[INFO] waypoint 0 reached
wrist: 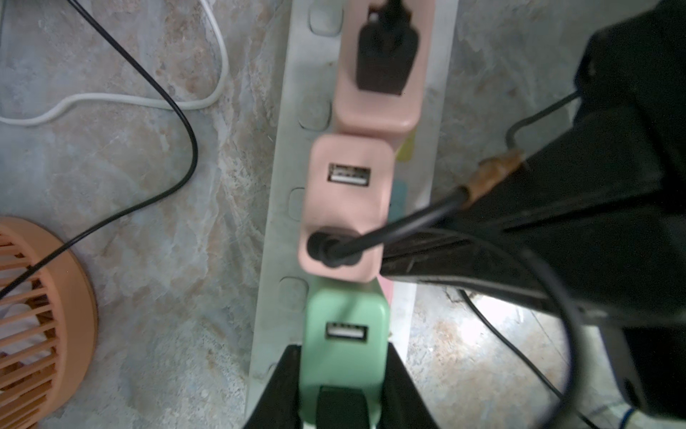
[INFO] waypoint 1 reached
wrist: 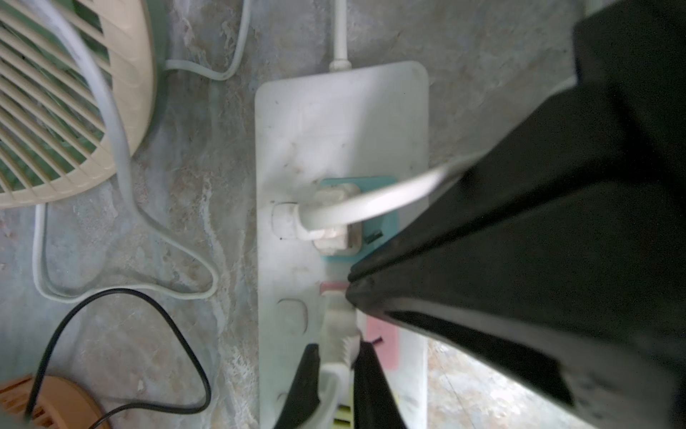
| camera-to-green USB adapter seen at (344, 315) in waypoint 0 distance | 7 centimeters |
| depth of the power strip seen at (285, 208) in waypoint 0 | 12 centimeters |
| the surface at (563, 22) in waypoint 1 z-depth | 10 centimeters |
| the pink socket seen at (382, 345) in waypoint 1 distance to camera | 10 centimeters |
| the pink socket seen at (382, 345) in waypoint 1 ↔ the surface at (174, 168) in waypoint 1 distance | 16 centimeters |
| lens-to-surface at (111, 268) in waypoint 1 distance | 17 centimeters |
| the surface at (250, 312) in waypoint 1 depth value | 15 centimeters |
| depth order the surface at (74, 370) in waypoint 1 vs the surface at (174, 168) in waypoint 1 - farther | the surface at (74, 370) in waypoint 1 |
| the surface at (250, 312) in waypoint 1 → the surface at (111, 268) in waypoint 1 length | 11 centimeters |
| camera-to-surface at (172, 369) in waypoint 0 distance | 16 centimeters |
